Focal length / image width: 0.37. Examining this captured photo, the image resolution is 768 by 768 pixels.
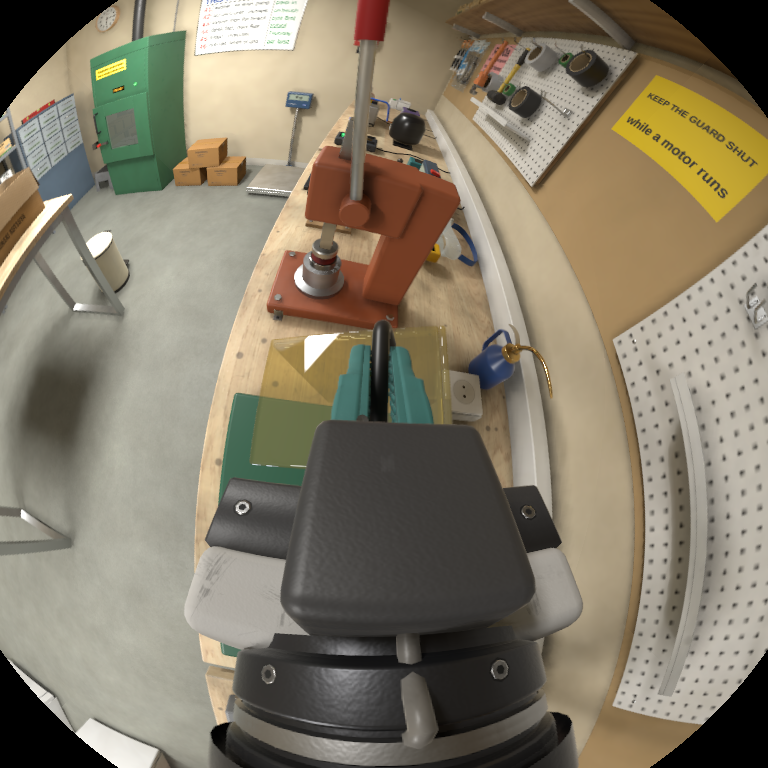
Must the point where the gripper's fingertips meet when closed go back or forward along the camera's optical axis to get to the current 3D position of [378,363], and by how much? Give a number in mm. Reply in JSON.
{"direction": "back", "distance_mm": 20}

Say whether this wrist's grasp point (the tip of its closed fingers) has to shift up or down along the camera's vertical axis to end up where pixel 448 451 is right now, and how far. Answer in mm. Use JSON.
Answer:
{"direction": "down", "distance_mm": 27}

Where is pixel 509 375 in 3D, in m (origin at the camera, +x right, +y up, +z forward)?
(0.254, 0.017, 0.532)

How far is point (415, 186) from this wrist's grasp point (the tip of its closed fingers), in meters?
0.283

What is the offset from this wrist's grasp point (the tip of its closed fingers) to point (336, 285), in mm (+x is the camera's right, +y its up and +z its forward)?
(-90, 177, 353)

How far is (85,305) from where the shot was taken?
3.456 ft

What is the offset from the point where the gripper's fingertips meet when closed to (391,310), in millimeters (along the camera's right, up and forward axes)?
(18, 133, 386)

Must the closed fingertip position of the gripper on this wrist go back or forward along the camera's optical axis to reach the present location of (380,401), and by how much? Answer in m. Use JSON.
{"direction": "back", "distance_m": 0.028}

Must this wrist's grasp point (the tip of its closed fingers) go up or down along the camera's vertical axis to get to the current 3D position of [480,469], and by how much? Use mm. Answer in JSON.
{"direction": "down", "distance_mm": 29}

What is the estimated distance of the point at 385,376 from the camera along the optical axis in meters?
0.147

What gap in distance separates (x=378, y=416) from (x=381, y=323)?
56mm

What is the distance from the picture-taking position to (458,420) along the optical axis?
0.542m

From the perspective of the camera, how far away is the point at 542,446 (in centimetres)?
49.9

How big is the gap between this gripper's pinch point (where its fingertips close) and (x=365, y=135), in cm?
25.7

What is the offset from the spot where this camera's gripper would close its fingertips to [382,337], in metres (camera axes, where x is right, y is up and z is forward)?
(0.002, 0.010, -0.013)

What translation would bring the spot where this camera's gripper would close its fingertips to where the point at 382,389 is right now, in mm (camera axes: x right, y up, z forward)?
(2, -18, -25)

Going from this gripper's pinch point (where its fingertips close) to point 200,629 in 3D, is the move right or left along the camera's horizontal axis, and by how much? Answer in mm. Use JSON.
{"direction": "left", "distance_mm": 30}

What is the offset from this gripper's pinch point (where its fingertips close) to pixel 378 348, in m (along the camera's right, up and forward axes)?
(0.000, 0.004, -0.016)
